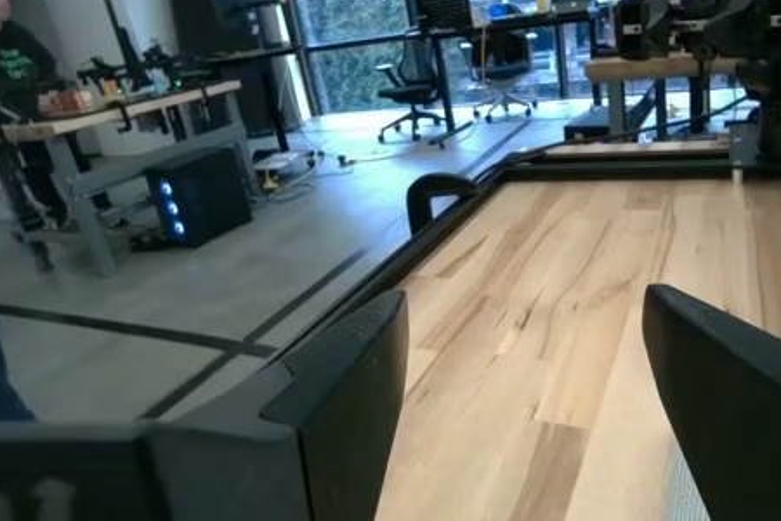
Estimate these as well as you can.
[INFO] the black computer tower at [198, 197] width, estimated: 49 cm
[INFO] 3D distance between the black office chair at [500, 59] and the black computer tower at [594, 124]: 236 cm
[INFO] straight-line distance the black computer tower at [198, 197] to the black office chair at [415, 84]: 221 cm
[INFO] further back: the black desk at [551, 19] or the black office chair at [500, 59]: The black office chair
